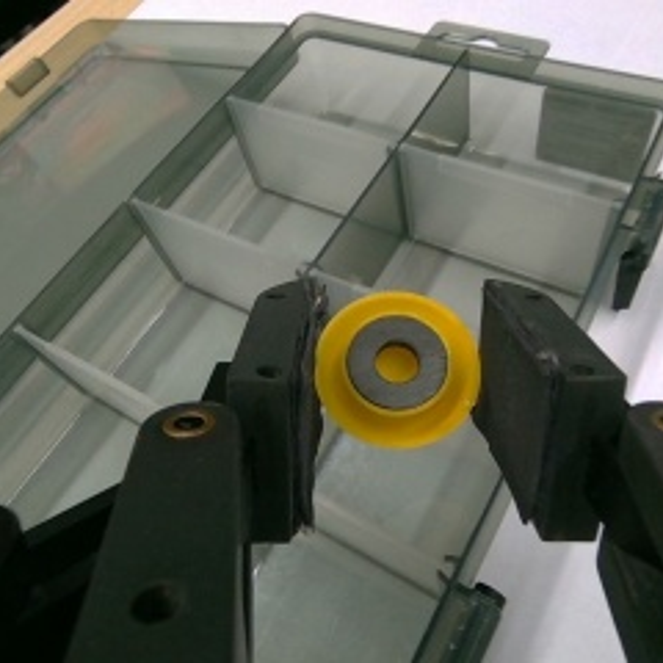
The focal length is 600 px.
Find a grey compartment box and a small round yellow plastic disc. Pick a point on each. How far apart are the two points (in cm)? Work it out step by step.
Grey compartment box: at (236, 158), depth ≈ 22.4 cm
Small round yellow plastic disc: at (410, 426), depth ≈ 9.0 cm
Difference across the image ≈ 9.5 cm
Depth difference = 22.4 - 9.0 = 13.4 cm
Straight-line distance = sqrt(difference across the image^2 + depth difference^2) = sqrt(9.5^2 + 13.4^2) = 16.4 cm
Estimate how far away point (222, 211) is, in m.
0.222
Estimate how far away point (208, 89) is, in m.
0.267
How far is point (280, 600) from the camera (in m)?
0.151
